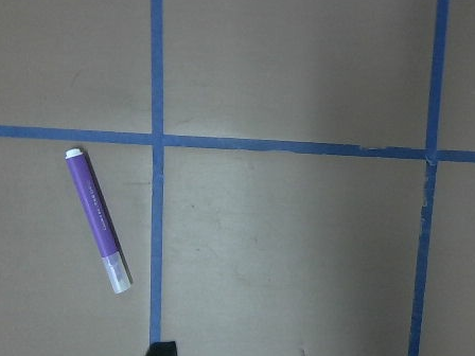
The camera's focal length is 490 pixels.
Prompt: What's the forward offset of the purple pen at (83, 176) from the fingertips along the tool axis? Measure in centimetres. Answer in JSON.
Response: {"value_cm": 26.8}

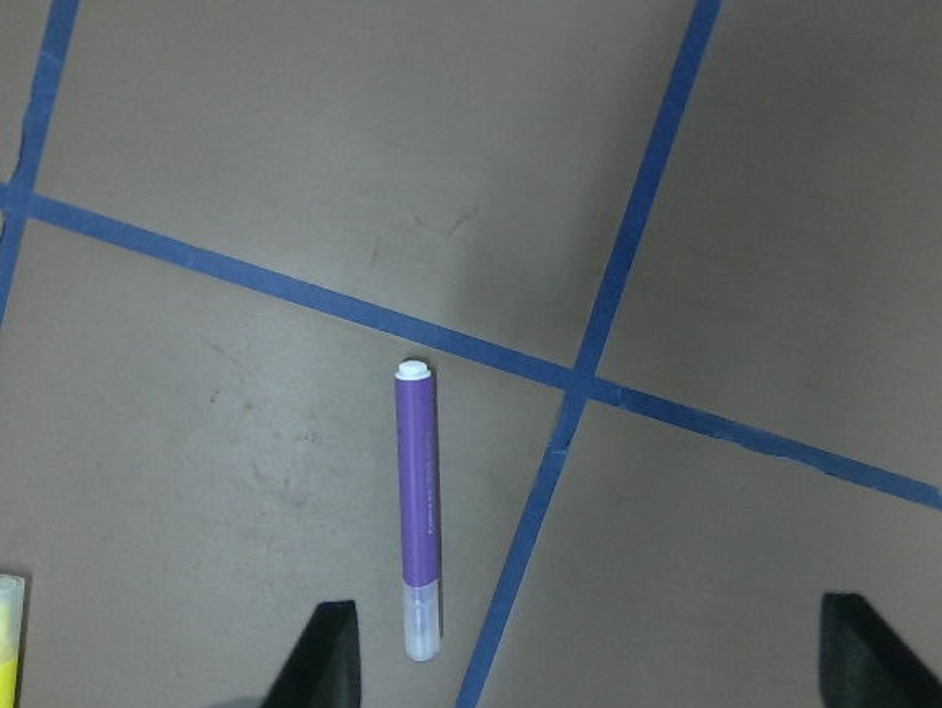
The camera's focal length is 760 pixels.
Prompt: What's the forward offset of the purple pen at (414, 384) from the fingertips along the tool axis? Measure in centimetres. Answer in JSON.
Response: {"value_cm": 15.6}

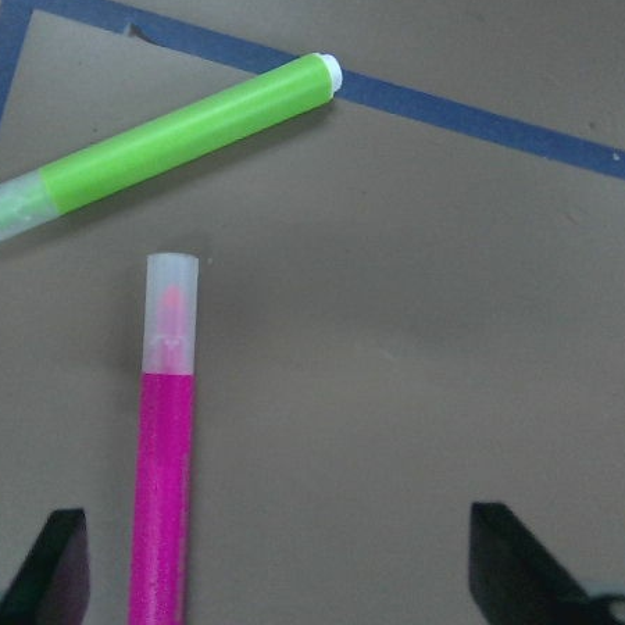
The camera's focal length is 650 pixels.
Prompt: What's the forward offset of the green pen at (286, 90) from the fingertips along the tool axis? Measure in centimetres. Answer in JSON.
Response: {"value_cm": 5.0}

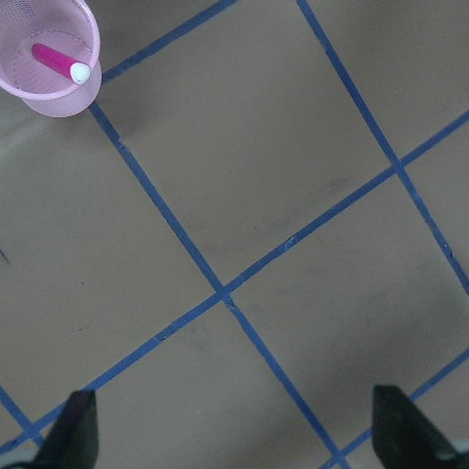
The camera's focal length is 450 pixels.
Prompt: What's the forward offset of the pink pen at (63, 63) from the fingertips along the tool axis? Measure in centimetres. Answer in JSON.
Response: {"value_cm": 20.0}

